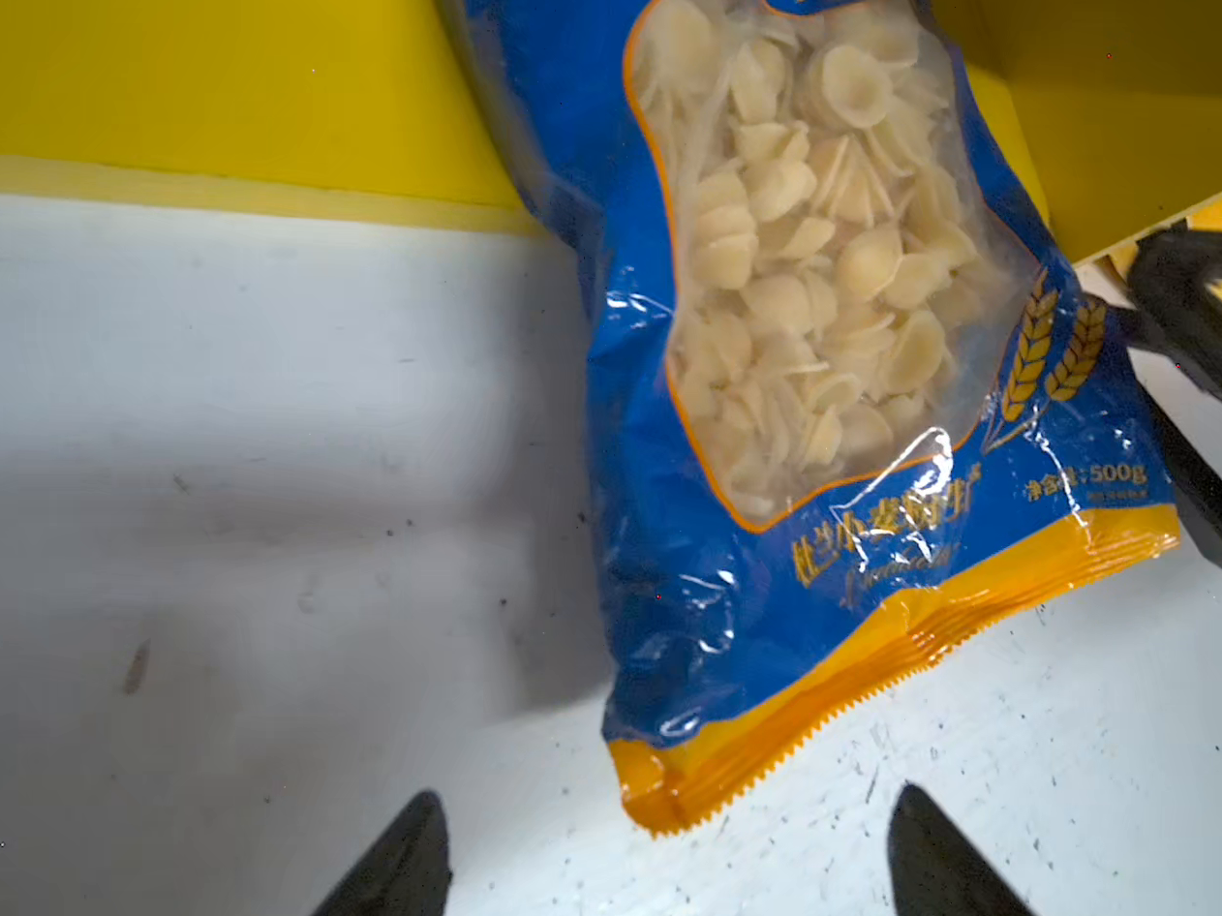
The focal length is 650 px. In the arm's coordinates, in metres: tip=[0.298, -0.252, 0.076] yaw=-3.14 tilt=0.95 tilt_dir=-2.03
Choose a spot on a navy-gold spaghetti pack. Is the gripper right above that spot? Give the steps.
Navy-gold spaghetti pack: pixel (872, 446)
Where the gripper would land: (502, 779)
Gap right in the image ≈ 0.061 m
Gap up in the image ≈ 0.067 m
Image right, in the arm's axes = (cos(yaw), sin(yaw)) = (cos(-3.14), sin(-3.14)) = (-1.000, -0.002)
Image up, in the arm's axes = (-sin(yaw), cos(yaw)) = (0.002, -1.000)
Move = gap right × image right + gap up × image up = 0.061 × (-1.000, -0.002) + 0.067 × (0.002, -1.000) = (-0.061, -0.067) m
Target = tip + move = (0.298, -0.252) + (-0.061, -0.067) = (0.237, -0.319) m
Length of the move = √((-0.061)² + (-0.067)²) = 0.091 m
Lined up (within 0.02 m)? 0.091 ≥ 0.02, so no
